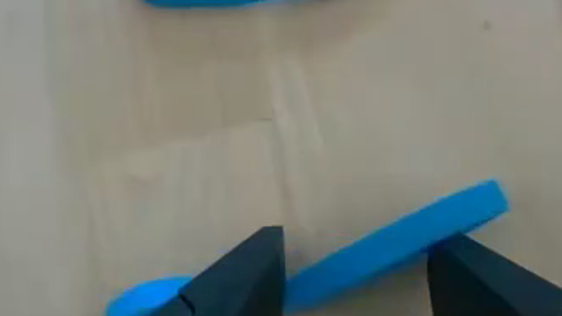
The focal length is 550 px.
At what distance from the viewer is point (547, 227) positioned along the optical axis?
0.373 feet

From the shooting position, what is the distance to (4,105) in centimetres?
12.6

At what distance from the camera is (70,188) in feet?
0.392

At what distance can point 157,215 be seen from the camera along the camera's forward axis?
0.384ft

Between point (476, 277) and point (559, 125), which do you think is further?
point (559, 125)

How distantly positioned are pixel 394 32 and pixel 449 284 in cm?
6.3

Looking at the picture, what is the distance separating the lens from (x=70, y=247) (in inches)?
4.55

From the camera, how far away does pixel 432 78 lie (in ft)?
0.408

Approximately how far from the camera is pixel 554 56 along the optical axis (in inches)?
4.93

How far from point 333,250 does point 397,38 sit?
52 millimetres

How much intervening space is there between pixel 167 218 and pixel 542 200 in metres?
0.081

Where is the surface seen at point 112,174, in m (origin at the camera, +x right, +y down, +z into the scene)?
(-0.037, 0.004, 0.120)

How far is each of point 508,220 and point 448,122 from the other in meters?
0.025

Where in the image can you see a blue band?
(392, 242)

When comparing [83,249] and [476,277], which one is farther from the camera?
[83,249]

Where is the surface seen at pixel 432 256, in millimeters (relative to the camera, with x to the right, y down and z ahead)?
(28, 18, 100)

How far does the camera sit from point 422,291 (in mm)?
111
